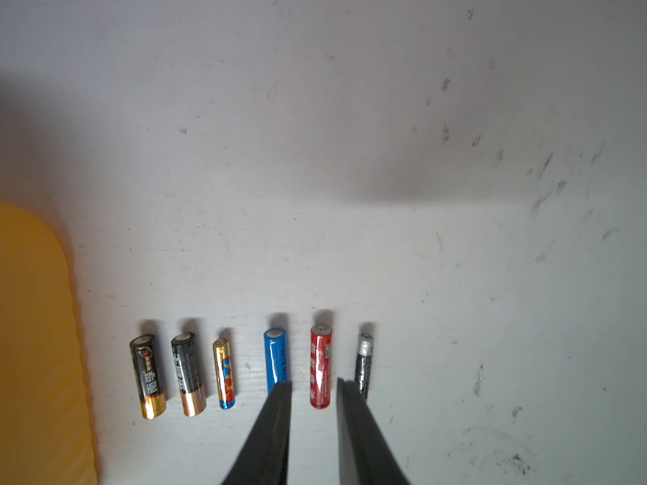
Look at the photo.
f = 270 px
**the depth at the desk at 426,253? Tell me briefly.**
The distance from the camera to the desk at 426,253 is 17 cm.

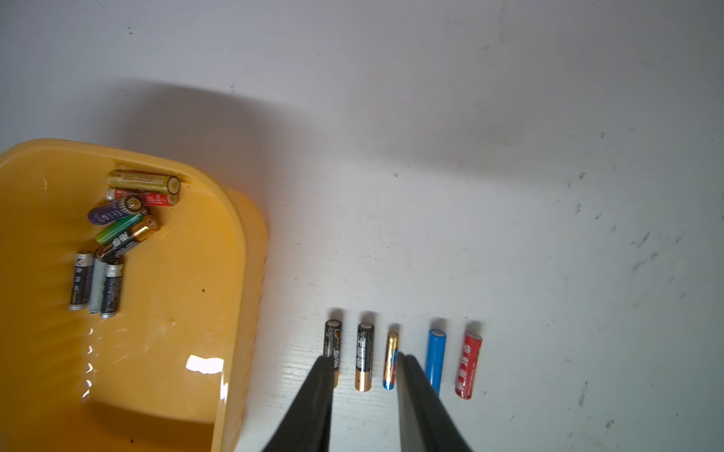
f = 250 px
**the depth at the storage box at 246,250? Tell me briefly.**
The distance from the camera to the storage box at 246,250 is 15 cm.

